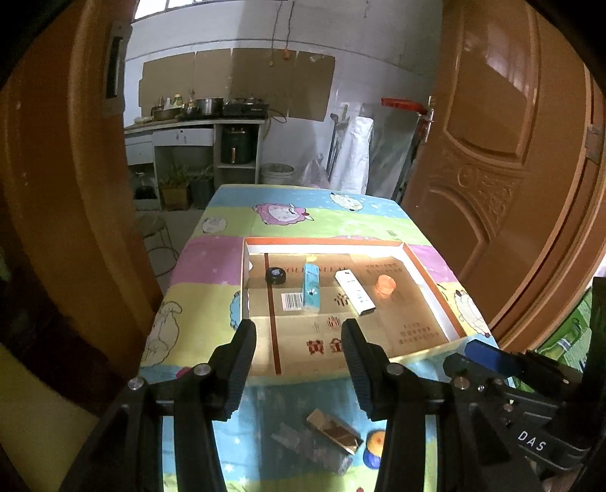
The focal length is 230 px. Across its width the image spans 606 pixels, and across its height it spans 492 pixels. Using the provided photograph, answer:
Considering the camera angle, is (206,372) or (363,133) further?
(363,133)

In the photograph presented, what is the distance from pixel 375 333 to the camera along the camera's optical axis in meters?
0.288

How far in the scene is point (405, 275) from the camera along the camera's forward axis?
385mm

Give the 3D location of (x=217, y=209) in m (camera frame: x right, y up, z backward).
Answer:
(-0.188, 0.126, -0.497)

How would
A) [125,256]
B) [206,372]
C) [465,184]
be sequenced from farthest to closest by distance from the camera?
[465,184] → [125,256] → [206,372]

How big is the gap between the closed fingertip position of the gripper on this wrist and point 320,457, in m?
0.141

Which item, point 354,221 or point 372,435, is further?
point 354,221

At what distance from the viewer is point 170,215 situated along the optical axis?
1635 mm

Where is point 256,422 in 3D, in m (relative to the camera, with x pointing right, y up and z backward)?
(-0.043, -0.155, -0.187)

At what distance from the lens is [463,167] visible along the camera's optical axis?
657 mm

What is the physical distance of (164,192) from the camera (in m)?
1.596

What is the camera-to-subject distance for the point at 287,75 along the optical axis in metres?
1.504

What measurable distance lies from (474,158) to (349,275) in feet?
2.353

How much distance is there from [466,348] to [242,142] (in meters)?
1.763

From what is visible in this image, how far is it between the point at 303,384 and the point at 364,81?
2.302m

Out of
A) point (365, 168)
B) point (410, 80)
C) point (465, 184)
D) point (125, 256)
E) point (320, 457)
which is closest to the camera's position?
point (320, 457)

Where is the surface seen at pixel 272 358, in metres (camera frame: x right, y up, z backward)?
(-0.032, -0.106, -0.246)

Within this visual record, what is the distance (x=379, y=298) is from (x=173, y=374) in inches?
11.66

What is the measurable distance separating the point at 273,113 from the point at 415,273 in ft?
6.295

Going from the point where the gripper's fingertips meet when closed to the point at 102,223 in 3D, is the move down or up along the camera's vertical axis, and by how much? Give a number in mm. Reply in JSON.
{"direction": "up", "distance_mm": 72}

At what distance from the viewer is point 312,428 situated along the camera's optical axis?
0.619 feet

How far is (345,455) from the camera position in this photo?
15.7 cm

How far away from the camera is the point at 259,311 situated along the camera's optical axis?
0.288m

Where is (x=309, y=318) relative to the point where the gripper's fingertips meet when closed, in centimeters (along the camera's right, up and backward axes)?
(1.2, -3.4, -16.1)

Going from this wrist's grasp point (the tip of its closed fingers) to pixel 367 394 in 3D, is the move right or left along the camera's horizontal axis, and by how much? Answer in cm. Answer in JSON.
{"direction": "right", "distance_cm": 2.4}

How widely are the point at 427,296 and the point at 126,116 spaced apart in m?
2.697
